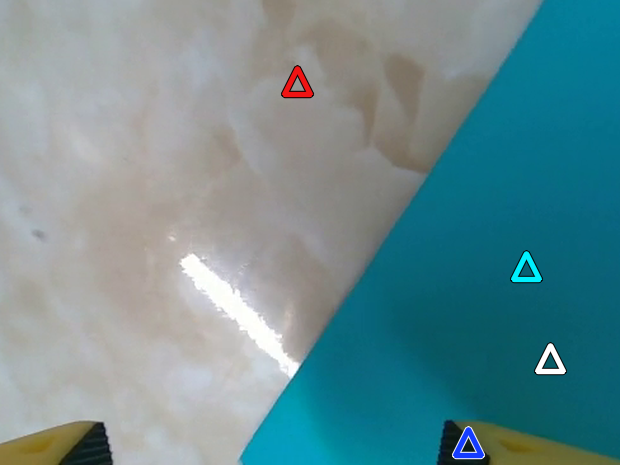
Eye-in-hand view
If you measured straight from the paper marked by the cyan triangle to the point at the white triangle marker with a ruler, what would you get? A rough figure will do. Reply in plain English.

Going straight from the paper marked by the cyan triangle to the point at the white triangle marker covers 21 mm.

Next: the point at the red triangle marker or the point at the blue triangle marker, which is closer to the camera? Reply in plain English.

Of the point at the red triangle marker and the point at the blue triangle marker, nearest the camera position is the point at the blue triangle marker.

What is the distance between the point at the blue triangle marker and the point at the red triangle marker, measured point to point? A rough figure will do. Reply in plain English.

In the real scene, the point at the blue triangle marker and the point at the red triangle marker are separated by 87 mm, point to point.

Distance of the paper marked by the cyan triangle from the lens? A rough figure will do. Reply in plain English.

The camera is separated from the paper marked by the cyan triangle by 111 mm.

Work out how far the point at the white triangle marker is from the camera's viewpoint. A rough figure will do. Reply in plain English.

The point at the white triangle marker lies at roughly 110 mm from the camera.

